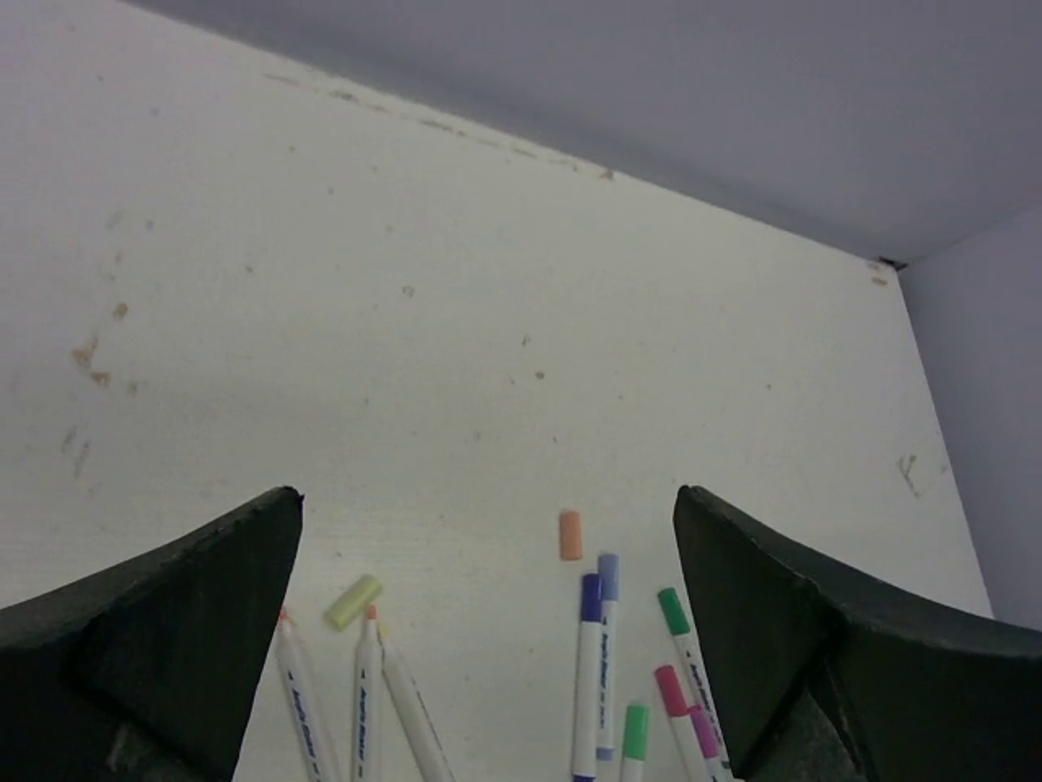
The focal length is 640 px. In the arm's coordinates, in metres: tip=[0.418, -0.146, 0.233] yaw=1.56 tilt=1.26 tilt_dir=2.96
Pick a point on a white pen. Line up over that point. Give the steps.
White pen: at (316, 745)
Spot straight below the gripper: (308, 581)
Error right in the picture ≈ 0.012 m
Error up in the picture ≈ -0.076 m
Picture right, in the arm's axes = (cos(yaw), sin(yaw)) = (cos(1.56), sin(1.56)) = (0.011, 1.000)
Picture up, in the arm's axes = (-sin(yaw), cos(yaw)) = (-1.000, 0.011)
Move = error right × picture right + error up × picture up = 0.012 × (0.011, 1.000) + (-0.076) × (-1.000, 0.011) = (0.076, 0.011) m
Goal = tip + move = (0.418, -0.146) + (0.076, 0.011) = (0.494, -0.135) m
Distance to move = √(0.076² + 0.011²) = 0.077 m
Lined up already (within 0.02 m)? 0.077 ≥ 0.02, so no
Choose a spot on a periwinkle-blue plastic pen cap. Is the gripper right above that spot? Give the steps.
Periwinkle-blue plastic pen cap: at (591, 582)
Spot straight below the gripper: (308, 581)
Error right in the picture ≈ 0.177 m
Error up in the picture ≈ 0.008 m
Picture right, in the arm's axes = (cos(yaw), sin(yaw)) = (cos(1.56), sin(1.56)) = (0.011, 1.000)
Picture up, in the arm's axes = (-sin(yaw), cos(yaw)) = (-1.000, 0.011)
Move = error right × picture right + error up × picture up = 0.177 × (0.011, 1.000) + 0.008 × (-1.000, 0.011) = (-0.006, 0.177) m
Goal = tip + move = (0.418, -0.146) + (-0.006, 0.177) = (0.412, 0.031) m
Distance to move = √((-0.006)² + 0.177²) = 0.177 m
Lined up (within 0.02 m)? 0.177 ≥ 0.02, so no
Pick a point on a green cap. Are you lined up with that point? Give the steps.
Green cap: at (678, 623)
Spot straight below the gripper: (308, 581)
Error right in the picture ≈ 0.251 m
Error up in the picture ≈ -0.015 m
Picture right, in the arm's axes = (cos(yaw), sin(yaw)) = (cos(1.56), sin(1.56)) = (0.011, 1.000)
Picture up, in the arm's axes = (-sin(yaw), cos(yaw)) = (-1.000, 0.011)
Move = error right × picture right + error up × picture up = 0.251 × (0.011, 1.000) + (-0.015) × (-1.000, 0.011) = (0.018, 0.251) m
Goal = tip + move = (0.418, -0.146) + (0.018, 0.251) = (0.436, 0.105) m
Distance to move = √(0.018² + 0.251²) = 0.252 m
Lined up (within 0.02 m)? 0.252 ≥ 0.02, so no
